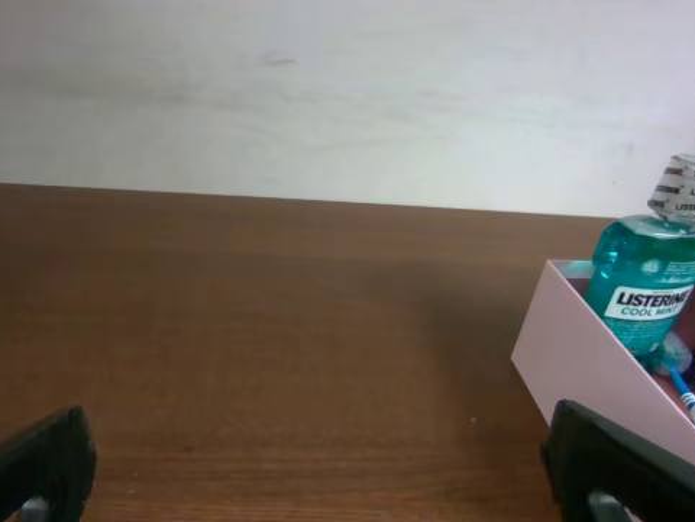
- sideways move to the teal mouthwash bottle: Right 0.201 meters
